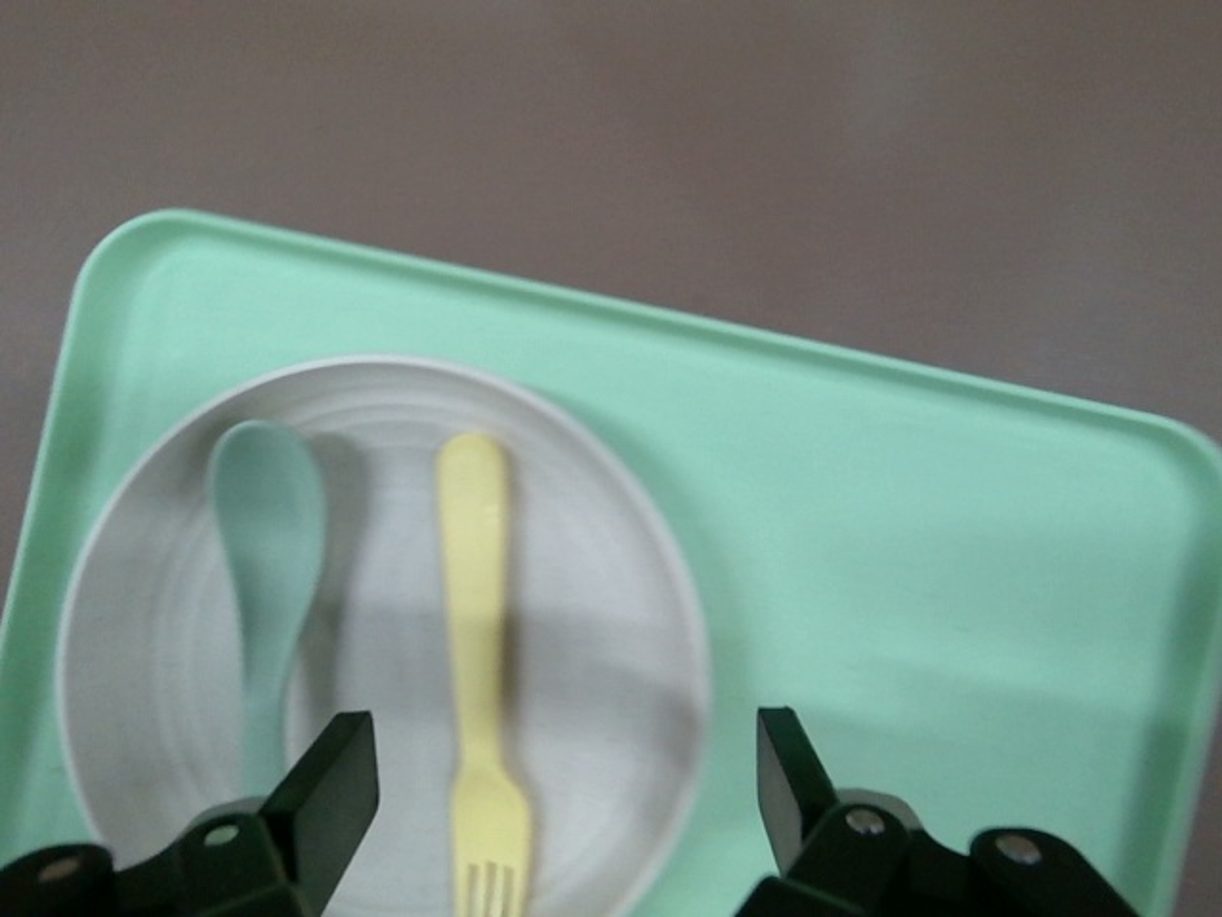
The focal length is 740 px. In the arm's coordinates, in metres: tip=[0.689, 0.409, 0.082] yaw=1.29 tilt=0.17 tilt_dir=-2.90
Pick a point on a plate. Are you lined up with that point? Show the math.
Plate: pixel (608, 663)
Spot straight below the gripper: (600, 653)
Gap right in the picture: about 0.002 m
Gap up in the picture: about -0.004 m
Picture right, in the arm's axes = (cos(yaw), sin(yaw)) = (cos(1.29), sin(1.29)) = (0.277, 0.961)
Picture up, in the arm's axes = (-sin(yaw), cos(yaw)) = (-0.961, 0.277)
Move = gap right * picture right + gap up * picture up = 0.002 * (0.277, 0.961) + (-0.004) * (-0.961, 0.277) = (0.004, 0.001) m
New position = tip + move = (0.689, 0.409) + (0.004, 0.001) = (0.693, 0.410) m
Length of the move = sqrt(0.004^2 + 0.001^2) = 0.004 m
Lined up (within 0.02 m)? 0.004 < 0.02, so yes
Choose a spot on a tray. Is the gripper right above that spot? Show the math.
Tray: pixel (965, 568)
Spot straight below the gripper: (600, 653)
Gap right in the picture: about 0.117 m
Gap up in the picture: about 0.025 m
Picture right, in the arm's axes = (cos(yaw), sin(yaw)) = (cos(1.29), sin(1.29)) = (0.277, 0.961)
Picture up, in the arm's axes = (-sin(yaw), cos(yaw)) = (-0.961, 0.277)
Move = gap right * picture right + gap up * picture up = 0.117 * (0.277, 0.961) + 0.025 * (-0.961, 0.277) = (0.008, 0.119) m
New position = tip + move = (0.689, 0.409) + (0.008, 0.119) = (0.697, 0.528) m
Length of the move = sqrt(0.008^2 + 0.119^2) = 0.119 m
Lined up (within 0.02 m)? 0.119 >= 0.02, so no
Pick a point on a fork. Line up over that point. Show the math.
Fork: pixel (489, 810)
Spot straight below the gripper: (600, 653)
Gap right in the picture: about -0.036 m
Gap up in the picture: about -0.049 m
Picture right, in the arm's axes = (cos(yaw), sin(yaw)) = (cos(1.29), sin(1.29)) = (0.277, 0.961)
Picture up, in the arm's axes = (-sin(yaw), cos(yaw)) = (-0.961, 0.277)
Move = gap right * picture right + gap up * picture up = -0.036 * (0.277, 0.961) + (-0.049) * (-0.961, 0.277) = (0.037, -0.048) m
New position = tip + move = (0.689, 0.409) + (0.037, -0.048) = (0.726, 0.361) m
Length of the move = sqrt(0.037^2 + (-0.048)^2) = 0.061 m
Lined up already (within 0.02 m)? 0.061 >= 0.02, so no
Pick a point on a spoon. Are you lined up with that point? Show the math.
Spoon: pixel (264, 478)
Spot straight below the gripper: (600, 653)
Gap right in the picture: about -0.101 m
Gap up in the picture: about 0.057 m
Picture right, in the arm's axes = (cos(yaw), sin(yaw)) = (cos(1.29), sin(1.29)) = (0.277, 0.961)
Picture up, in the arm's axes = (-sin(yaw), cos(yaw)) = (-0.961, 0.277)
Move = gap right * picture right + gap up * picture up = -0.101 * (0.277, 0.961) + 0.057 * (-0.961, 0.277) = (-0.083, -0.081) m
New position = tip + move = (0.689, 0.409) + (-0.083, -0.081) = (0.606, 0.328) m
Length of the move = sqrt((-0.083)^2 + (-0.081)^2) = 0.116 m
Lined up (within 0.02 m)? 0.116 >= 0.02, so no
